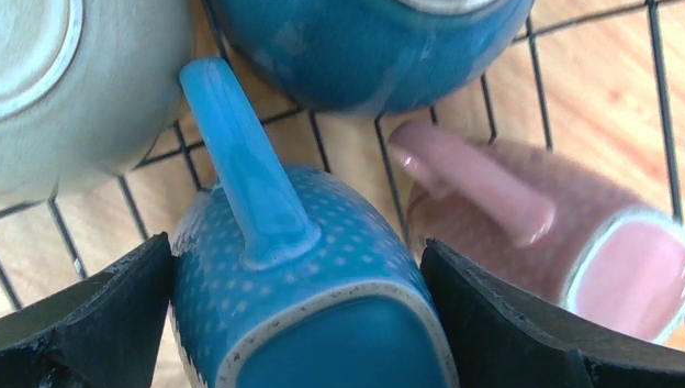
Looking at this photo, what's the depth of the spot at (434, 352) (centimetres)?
10.0 cm.
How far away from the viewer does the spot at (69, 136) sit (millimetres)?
121 mm.
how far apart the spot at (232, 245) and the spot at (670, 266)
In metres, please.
0.122 m.
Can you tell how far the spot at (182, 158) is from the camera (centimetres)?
19.7 cm.
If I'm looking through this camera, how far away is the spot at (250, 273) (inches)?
4.0 in.
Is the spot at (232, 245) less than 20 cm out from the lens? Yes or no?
Yes.
